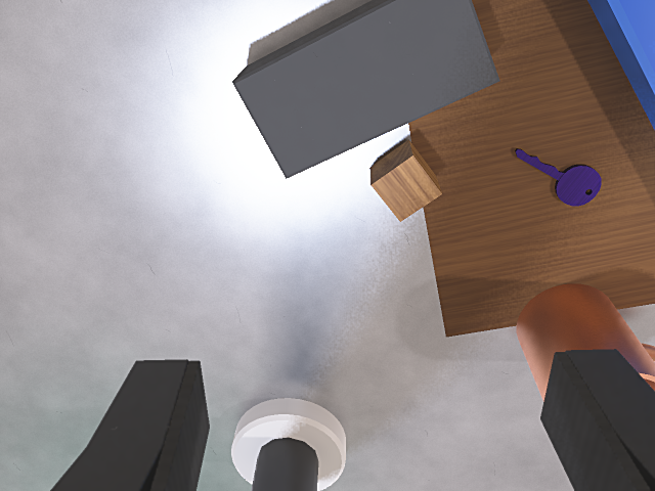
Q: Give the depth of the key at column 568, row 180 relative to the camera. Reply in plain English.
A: Maybe 0.347 metres.
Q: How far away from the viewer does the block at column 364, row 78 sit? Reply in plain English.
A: The depth is 0.285 metres.
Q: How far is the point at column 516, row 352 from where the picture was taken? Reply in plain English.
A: Roughly 0.414 metres.
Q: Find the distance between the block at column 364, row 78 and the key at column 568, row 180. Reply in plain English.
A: That's roughly 0.148 metres.
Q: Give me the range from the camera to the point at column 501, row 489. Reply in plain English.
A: 0.480 metres or so.
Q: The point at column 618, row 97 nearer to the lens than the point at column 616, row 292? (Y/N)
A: Y
